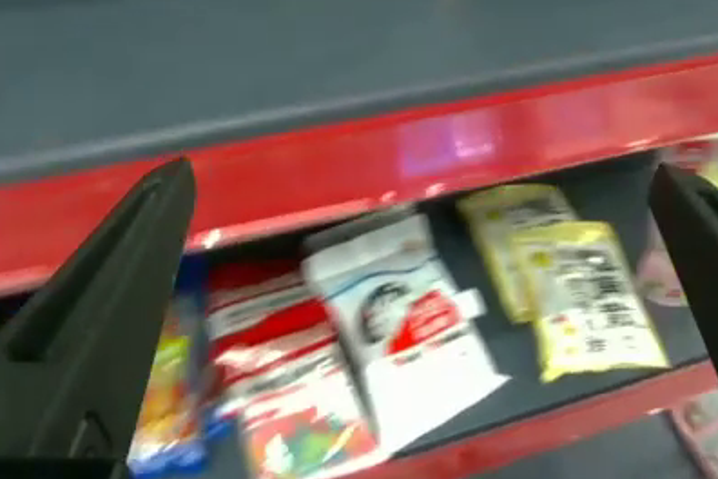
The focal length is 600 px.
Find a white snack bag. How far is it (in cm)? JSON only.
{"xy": [379, 280], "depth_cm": 64.3}
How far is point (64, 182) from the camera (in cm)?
23.2
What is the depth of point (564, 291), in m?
0.66
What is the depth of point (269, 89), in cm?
26.5
